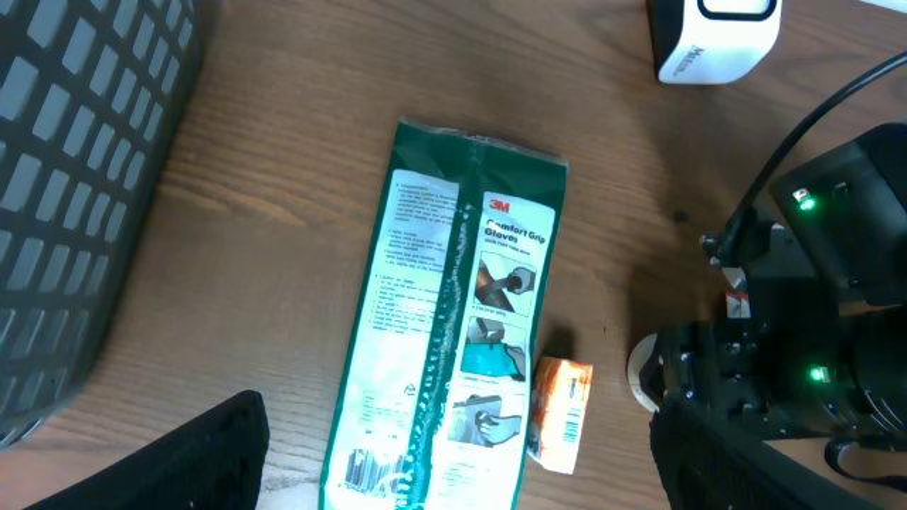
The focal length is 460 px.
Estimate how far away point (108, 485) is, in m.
0.060
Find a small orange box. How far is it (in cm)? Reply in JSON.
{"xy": [561, 376], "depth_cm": 32.3}
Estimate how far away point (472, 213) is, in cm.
33.8
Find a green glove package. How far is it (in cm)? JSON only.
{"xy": [427, 445], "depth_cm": 31.1}
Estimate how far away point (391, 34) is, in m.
0.402
